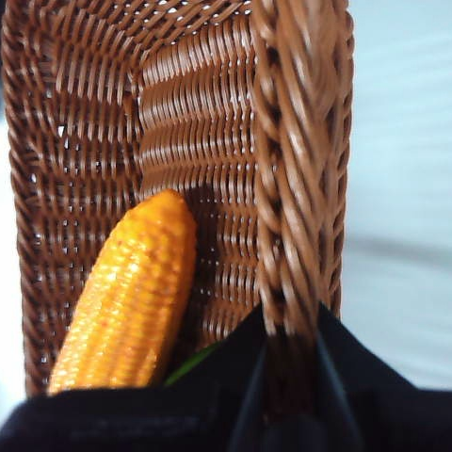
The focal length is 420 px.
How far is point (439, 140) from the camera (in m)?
0.26
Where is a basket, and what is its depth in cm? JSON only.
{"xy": [217, 101], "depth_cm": 19.6}
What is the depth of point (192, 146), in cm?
20.6
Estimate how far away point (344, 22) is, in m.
0.12
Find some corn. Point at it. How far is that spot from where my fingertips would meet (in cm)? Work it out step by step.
Where the fingertips would meet: at (293, 326), depth ~ 12.3 cm
Corn: at (133, 300), depth ~ 17.0 cm
Forward = object depth - fingertip depth = 17.0 - 12.3 = 4.7 cm
Right of the fingertips ~ -6.4 cm
Down from the fingertips ~ 0.1 cm
Straight-line distance = sqrt(forward**2 + right**2 + down**2) = sqrt(4.7**2 + (-6.4)**2 + 0.1**2) = 7.9 cm
